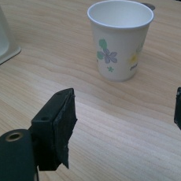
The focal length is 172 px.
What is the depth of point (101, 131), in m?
0.177
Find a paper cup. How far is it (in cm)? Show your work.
Position in the image: (120, 39)
Opposite edges: (92, 30), (142, 47)
Apparent size = sqrt((142 - 92)**2 + (47 - 30)**2) = 53 px
Real size ~ 5.9 cm
Distance from the camera = focal length * real size / apparent size = 172 * 5.9 / 53 = 19.1 cm
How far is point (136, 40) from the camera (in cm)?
18.3
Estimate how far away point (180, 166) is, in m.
0.155
